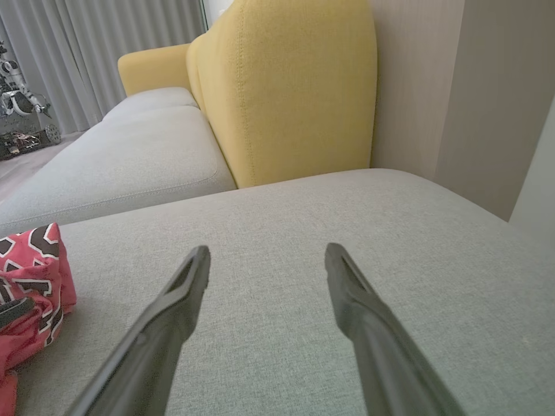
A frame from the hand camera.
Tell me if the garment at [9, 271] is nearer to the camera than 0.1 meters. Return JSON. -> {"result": false}
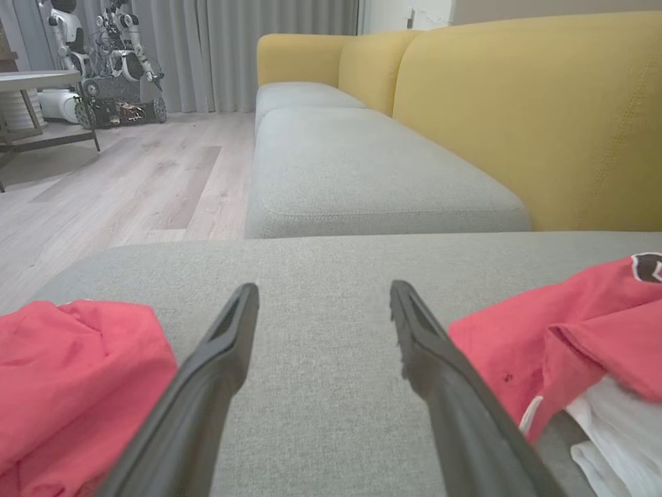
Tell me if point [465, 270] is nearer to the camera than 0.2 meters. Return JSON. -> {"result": false}
